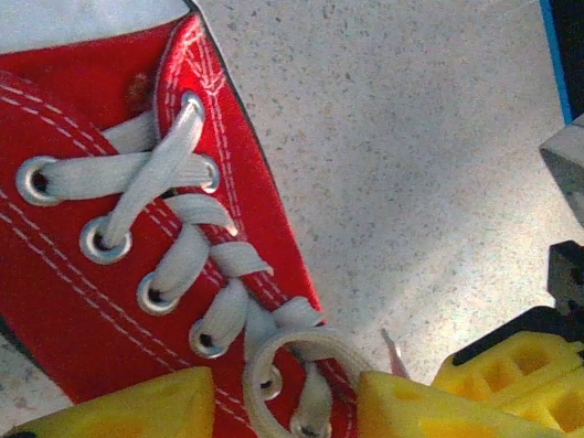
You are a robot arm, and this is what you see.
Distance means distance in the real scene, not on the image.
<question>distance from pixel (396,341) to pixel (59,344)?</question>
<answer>18.2 cm</answer>
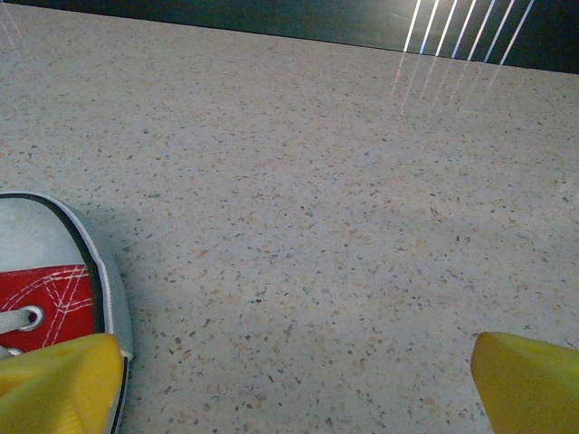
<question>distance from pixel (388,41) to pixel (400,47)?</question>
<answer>1.6 cm</answer>
